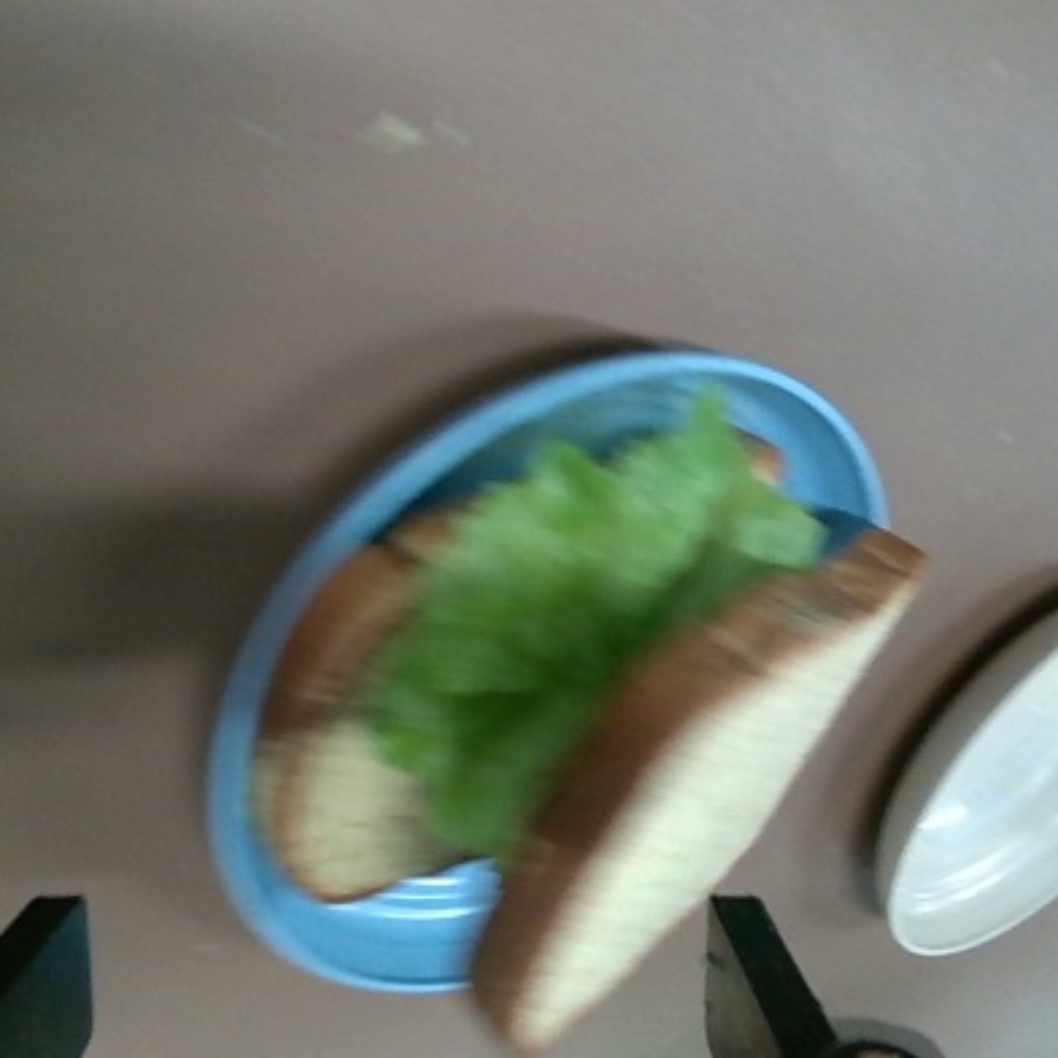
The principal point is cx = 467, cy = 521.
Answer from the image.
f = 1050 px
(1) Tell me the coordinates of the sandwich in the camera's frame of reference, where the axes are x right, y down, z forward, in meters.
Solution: [0.021, 0.031, 0.205]
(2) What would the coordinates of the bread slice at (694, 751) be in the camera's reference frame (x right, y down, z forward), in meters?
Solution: [0.039, 0.039, 0.179]
